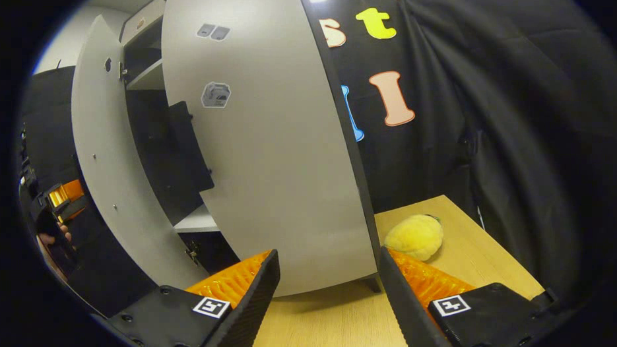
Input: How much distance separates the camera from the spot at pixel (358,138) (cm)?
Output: 83.4cm
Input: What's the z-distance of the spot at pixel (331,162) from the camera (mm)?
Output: 311mm
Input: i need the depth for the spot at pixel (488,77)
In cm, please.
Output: 49.7cm
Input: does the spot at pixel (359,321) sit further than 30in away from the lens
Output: no
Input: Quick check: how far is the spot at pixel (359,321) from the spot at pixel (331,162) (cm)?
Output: 41.8cm
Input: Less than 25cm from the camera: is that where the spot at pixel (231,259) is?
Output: no
